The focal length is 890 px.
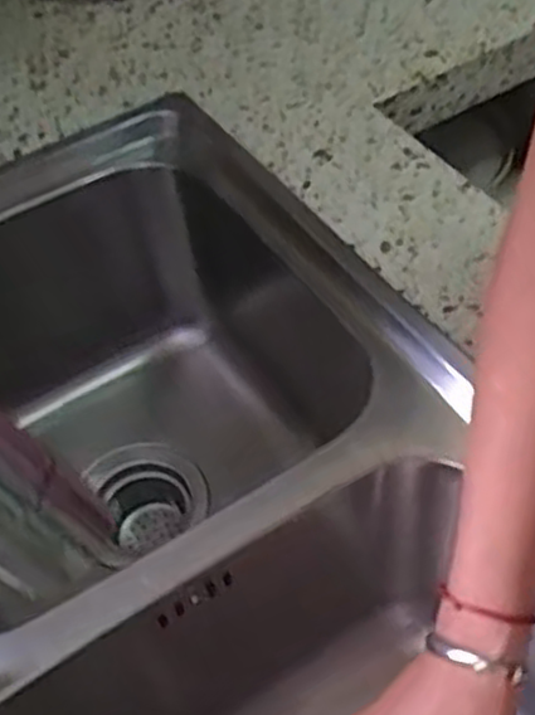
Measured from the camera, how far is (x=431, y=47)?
0.723m

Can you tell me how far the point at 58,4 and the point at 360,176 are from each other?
13.48 inches

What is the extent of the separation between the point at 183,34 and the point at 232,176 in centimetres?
20.5

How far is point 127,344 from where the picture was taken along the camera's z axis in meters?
0.748

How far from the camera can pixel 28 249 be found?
0.666m

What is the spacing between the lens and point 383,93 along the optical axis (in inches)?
27.07

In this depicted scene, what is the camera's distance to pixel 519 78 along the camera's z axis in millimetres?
750

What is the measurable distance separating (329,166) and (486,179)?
1.339 feet

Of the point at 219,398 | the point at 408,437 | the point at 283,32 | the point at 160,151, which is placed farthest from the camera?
the point at 219,398

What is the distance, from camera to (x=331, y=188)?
2.040 ft

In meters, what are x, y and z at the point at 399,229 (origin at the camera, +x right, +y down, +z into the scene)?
(0.088, -0.085, 0.588)

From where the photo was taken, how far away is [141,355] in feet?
2.488

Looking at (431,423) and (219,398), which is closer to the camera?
(431,423)

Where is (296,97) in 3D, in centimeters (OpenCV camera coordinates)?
(2.3, -20.0, 68.9)

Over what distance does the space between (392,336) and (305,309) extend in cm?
30.9

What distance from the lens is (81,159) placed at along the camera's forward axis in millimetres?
658

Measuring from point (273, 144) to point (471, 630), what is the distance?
404mm

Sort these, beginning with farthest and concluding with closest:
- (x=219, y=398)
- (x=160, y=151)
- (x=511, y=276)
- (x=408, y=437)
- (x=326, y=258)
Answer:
1. (x=219, y=398)
2. (x=160, y=151)
3. (x=326, y=258)
4. (x=408, y=437)
5. (x=511, y=276)

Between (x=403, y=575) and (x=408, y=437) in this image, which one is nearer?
(x=408, y=437)

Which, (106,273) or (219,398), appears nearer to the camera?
(106,273)

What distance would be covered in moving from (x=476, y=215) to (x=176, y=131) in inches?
9.38

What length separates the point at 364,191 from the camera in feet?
2.016

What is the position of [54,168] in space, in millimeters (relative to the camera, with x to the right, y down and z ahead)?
(-152, -135, 649)
